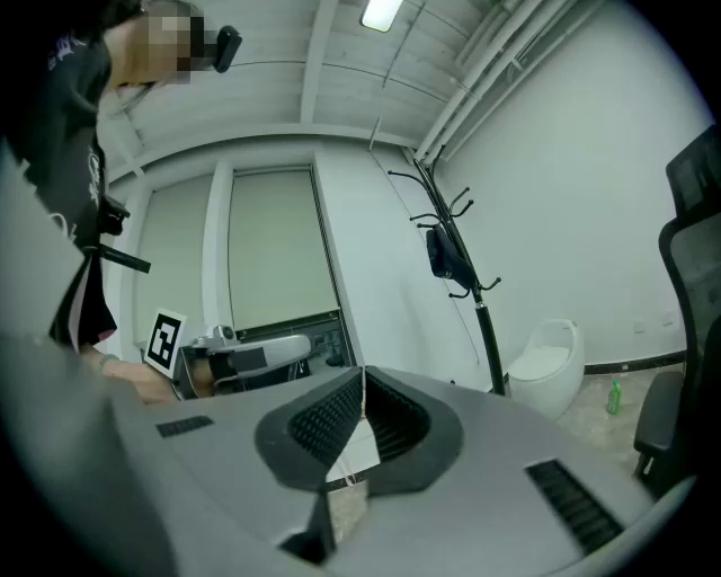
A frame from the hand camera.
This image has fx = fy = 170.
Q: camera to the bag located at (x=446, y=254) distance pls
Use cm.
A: 61.2 cm
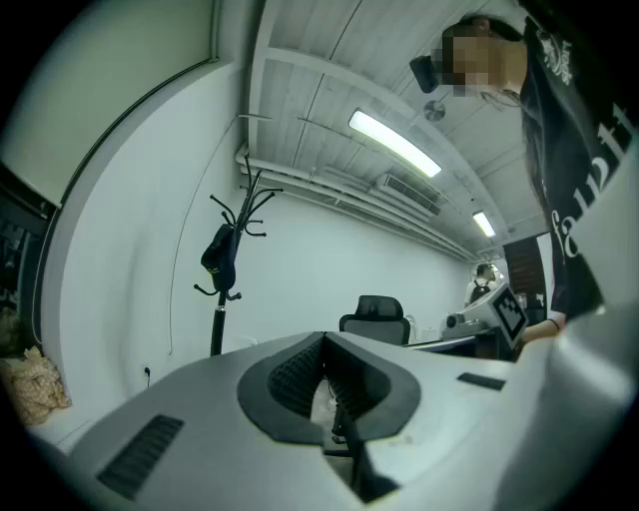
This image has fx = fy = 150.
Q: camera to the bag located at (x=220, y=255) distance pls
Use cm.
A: 55.2 cm
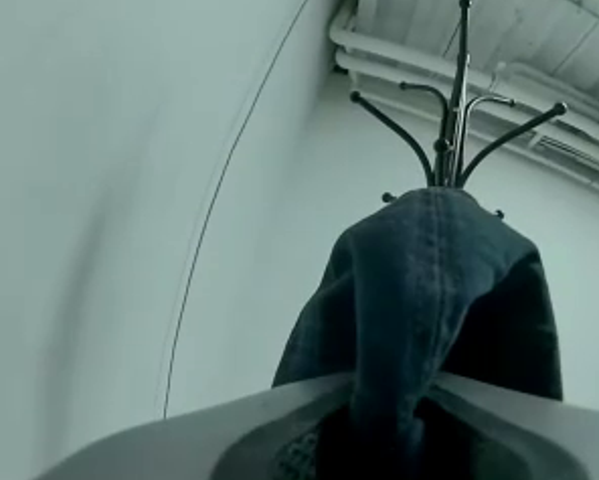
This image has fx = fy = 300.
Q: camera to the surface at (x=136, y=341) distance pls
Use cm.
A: 76.3 cm
